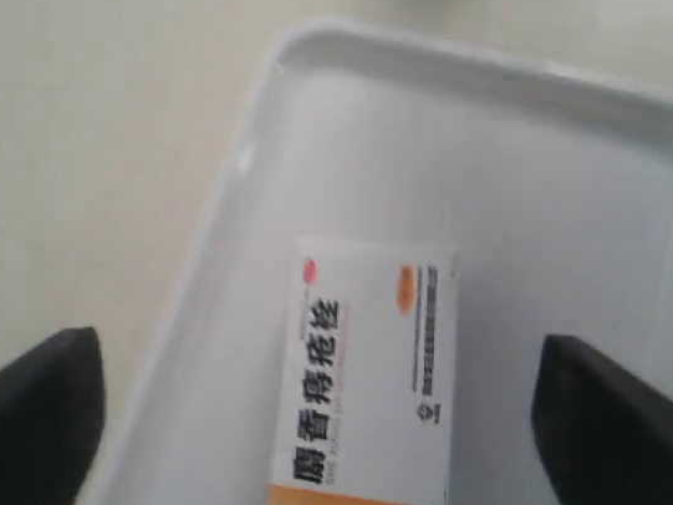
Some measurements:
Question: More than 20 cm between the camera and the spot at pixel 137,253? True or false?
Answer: true

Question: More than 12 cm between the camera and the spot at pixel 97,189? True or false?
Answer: true

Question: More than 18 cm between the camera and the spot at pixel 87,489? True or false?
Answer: true

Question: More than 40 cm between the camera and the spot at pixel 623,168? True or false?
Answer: false

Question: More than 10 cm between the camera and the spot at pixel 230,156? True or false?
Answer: true

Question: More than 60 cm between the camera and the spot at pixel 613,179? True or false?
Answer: false

